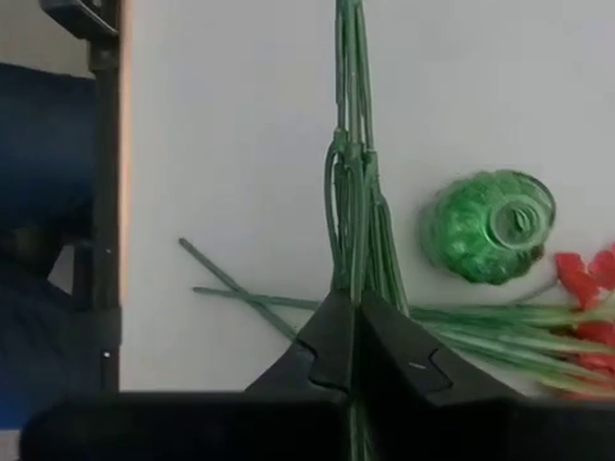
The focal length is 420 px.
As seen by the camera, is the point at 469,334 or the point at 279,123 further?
the point at 279,123

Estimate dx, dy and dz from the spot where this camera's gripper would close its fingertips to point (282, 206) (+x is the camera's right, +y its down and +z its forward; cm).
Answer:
(-3.0, -3.4, 16.2)

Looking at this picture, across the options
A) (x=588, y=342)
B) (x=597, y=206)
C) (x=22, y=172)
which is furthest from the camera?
(x=22, y=172)

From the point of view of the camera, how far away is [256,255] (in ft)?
0.888

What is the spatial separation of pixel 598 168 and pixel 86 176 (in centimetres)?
51.4

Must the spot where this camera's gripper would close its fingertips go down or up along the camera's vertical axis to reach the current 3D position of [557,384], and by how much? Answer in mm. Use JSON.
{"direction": "down", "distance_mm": 68}

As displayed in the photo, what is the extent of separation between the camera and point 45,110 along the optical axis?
475mm

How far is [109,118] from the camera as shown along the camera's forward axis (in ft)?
0.943

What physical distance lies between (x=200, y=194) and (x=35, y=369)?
0.386 m

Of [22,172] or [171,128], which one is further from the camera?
[22,172]

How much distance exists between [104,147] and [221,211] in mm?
94

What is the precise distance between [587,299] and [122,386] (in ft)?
0.982

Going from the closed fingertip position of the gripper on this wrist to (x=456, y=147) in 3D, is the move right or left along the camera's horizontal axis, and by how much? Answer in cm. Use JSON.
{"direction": "right", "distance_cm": 8.2}

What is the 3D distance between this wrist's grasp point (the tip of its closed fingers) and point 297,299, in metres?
0.160

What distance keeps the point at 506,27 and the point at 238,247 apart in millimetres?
225

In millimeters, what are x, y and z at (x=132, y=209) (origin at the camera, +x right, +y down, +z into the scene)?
(-118, -14, 281)

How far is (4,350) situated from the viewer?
1.634 feet

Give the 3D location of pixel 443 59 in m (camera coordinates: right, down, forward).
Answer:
(0.089, -0.111, 0.266)

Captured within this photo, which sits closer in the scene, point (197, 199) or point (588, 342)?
point (588, 342)

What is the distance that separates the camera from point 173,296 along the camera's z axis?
275 millimetres

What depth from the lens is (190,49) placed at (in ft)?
0.929

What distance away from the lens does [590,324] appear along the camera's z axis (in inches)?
8.96

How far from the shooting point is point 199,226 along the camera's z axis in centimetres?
27.6

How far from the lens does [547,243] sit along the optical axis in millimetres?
253

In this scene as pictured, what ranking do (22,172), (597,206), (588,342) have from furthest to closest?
(22,172), (597,206), (588,342)

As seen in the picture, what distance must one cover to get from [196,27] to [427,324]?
0.814 ft

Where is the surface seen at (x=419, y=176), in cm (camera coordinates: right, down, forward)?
(7.2, -3.5, 26.3)
